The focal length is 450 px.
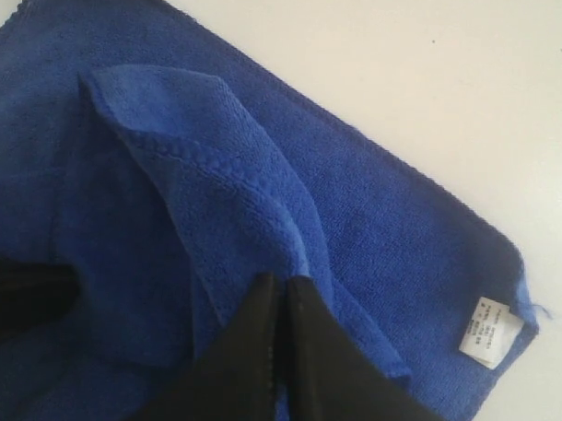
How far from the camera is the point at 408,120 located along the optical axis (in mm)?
226

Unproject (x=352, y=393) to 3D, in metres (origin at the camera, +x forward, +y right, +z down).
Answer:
(0.069, 0.011, 0.027)

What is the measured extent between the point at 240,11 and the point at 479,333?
19.7 cm

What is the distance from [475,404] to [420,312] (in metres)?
0.045

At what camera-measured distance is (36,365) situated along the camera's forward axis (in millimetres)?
187

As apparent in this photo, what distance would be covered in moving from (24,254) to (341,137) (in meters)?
0.151

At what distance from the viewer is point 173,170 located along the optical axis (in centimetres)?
14.7

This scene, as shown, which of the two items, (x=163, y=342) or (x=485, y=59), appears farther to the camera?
(x=485, y=59)

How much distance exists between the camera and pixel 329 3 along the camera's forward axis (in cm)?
23.5

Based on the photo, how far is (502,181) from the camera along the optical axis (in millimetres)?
221

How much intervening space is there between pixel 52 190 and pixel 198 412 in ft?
0.532

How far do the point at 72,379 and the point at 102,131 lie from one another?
102 mm

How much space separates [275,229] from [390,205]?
10.5cm

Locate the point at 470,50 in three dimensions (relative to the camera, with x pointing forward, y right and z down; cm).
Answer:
(22.9, 9.6, -8.1)

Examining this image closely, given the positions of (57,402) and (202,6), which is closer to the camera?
(57,402)

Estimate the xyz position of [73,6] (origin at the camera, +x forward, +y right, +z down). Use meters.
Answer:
(0.236, -0.109, -0.107)

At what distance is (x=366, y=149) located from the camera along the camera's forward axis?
0.737ft

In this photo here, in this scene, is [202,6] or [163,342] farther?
[202,6]

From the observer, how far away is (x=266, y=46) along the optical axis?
233 mm

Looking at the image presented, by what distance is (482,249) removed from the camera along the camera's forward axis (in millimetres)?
216

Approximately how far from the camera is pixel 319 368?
0.250ft
